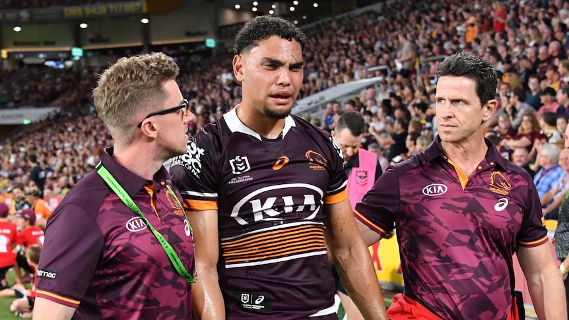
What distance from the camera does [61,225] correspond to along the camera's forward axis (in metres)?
2.01

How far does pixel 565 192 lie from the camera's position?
23.2ft

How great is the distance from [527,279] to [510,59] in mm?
9552

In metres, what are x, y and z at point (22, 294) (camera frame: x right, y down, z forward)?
(-3.84, 1.97, 8.52)

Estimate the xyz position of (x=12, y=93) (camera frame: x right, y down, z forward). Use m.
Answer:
(-18.18, -4.45, 38.84)

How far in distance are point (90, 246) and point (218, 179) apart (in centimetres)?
74

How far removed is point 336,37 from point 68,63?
1095 inches

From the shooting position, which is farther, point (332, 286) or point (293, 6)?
point (293, 6)

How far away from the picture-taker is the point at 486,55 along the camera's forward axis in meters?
12.3

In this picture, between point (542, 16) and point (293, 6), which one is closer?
point (542, 16)

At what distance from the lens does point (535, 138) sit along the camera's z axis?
8148mm

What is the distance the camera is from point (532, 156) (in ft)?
26.5

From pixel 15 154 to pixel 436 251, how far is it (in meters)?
29.7

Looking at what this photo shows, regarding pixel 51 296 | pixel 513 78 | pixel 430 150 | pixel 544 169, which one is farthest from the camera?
pixel 513 78

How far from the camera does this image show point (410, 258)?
3.05 m

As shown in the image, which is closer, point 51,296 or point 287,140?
point 51,296

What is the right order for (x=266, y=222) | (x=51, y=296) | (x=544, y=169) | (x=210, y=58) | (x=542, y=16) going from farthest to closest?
(x=210, y=58), (x=542, y=16), (x=544, y=169), (x=266, y=222), (x=51, y=296)

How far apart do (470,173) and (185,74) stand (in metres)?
32.8

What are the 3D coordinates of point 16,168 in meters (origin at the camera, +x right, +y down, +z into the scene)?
(-12.20, 0.39, 26.45)

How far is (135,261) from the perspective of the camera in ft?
6.93

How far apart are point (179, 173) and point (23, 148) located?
30.4 metres

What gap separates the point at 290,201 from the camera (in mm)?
2648

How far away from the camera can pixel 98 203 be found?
2.11 meters
